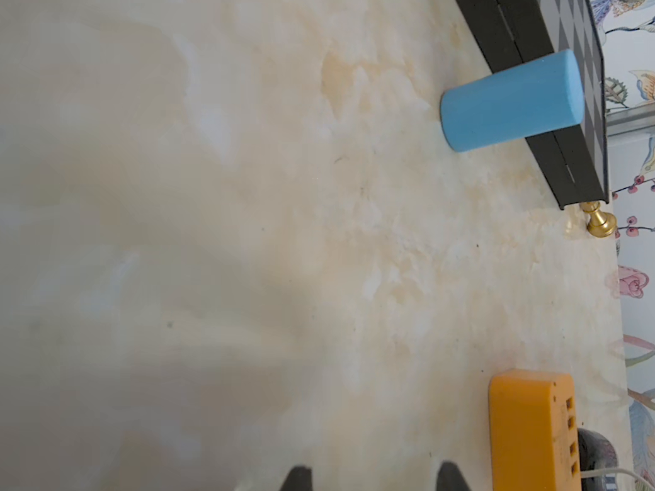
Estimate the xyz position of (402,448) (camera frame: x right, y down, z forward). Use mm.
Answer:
(28, 69, 151)

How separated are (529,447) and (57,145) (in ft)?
0.696

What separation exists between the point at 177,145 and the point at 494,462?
199 mm

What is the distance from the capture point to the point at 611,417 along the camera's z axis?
1.504 feet

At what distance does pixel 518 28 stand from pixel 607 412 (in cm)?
41.2

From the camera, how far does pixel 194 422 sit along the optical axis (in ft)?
0.316

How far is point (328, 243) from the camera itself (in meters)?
0.133

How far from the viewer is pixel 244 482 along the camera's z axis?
0.103 metres

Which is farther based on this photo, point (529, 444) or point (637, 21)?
point (637, 21)

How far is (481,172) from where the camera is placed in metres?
0.230

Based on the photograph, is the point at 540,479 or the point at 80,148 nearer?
the point at 80,148

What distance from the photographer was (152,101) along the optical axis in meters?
0.097

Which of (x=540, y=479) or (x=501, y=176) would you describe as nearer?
(x=540, y=479)

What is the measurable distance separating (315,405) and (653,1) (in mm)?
594

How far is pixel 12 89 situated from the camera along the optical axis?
0.079 m

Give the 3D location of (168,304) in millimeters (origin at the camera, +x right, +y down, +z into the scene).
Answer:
(-33, 12, 95)

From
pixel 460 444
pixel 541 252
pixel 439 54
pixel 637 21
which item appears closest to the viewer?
pixel 460 444

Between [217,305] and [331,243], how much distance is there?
0.142 ft

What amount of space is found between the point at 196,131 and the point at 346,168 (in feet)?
0.178

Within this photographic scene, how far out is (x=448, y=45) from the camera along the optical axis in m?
0.213

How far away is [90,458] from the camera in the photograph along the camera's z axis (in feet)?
0.268

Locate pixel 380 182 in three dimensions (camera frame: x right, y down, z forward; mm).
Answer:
(20, -22, 157)

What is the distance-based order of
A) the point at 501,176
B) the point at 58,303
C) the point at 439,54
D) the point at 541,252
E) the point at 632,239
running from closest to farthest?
the point at 58,303 < the point at 439,54 < the point at 501,176 < the point at 541,252 < the point at 632,239
